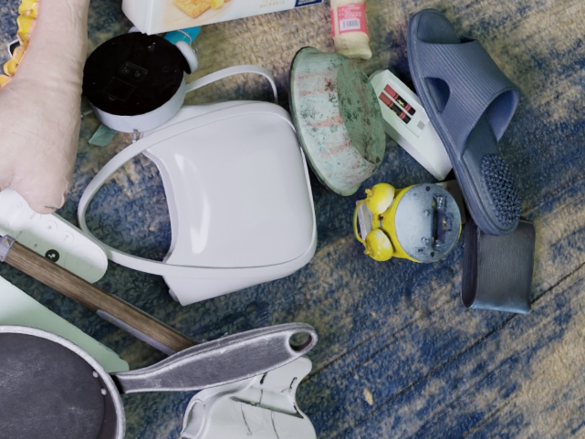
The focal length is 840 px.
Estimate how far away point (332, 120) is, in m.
0.82
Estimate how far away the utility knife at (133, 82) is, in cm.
81.3
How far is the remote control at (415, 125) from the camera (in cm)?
92.4
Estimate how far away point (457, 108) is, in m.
0.87
